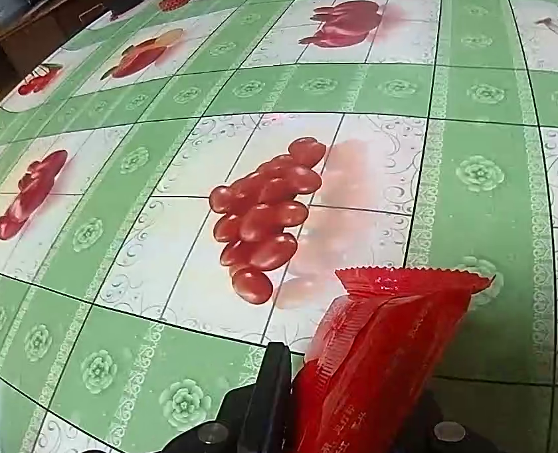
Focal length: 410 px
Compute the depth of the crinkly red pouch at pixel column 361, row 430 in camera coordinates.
7.3 cm
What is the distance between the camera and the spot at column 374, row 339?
8.3 cm
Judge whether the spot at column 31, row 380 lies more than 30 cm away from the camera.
No
